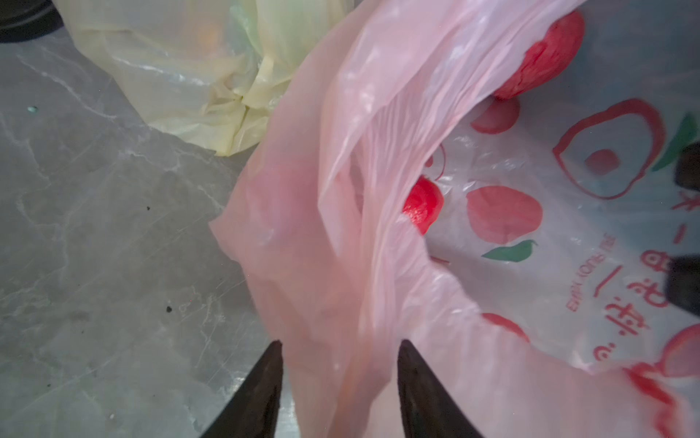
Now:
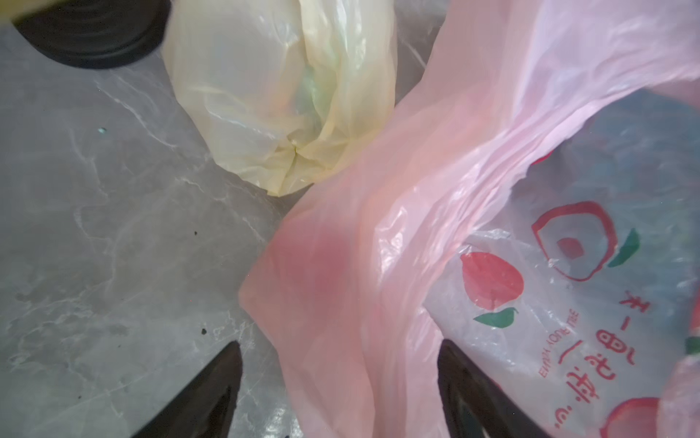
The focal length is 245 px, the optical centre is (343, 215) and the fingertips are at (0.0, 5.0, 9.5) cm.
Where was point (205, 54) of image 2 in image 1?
out of view
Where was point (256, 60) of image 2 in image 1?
out of view
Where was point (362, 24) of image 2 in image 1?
out of view
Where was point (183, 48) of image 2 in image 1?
out of view
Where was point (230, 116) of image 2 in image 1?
[143, 61]
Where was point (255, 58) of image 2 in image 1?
out of view
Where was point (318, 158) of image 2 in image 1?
[265, 105]
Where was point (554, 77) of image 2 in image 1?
out of view
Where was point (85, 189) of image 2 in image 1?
[24, 175]
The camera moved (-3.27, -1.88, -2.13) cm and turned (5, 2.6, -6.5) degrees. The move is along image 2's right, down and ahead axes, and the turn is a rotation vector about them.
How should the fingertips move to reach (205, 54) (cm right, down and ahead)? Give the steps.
In image 1: out of view, so can't triangulate
Depth by eye ≈ 13.0 cm
Right of the camera ≈ -7.3 cm
Down from the camera ≈ -8.0 cm
Offset = (right, down, depth) - fingertips = (-7.3, -8.0, 13.0) - (0.0, 5.0, 9.5) = (-7.3, -13.0, 3.5) cm
If I closed now, would that point be between the fingertips? no
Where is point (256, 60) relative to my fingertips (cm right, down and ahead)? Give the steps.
In image 1: out of view, so can't triangulate
Depth by eye ≈ 13.3 cm
Right of the camera ≈ -4.7 cm
Down from the camera ≈ -7.9 cm
Offset = (right, down, depth) - fingertips = (-4.7, -7.9, 13.3) - (0.0, 5.0, 9.5) = (-4.7, -12.9, 3.8) cm
If I closed now, would that point be between the fingertips? no
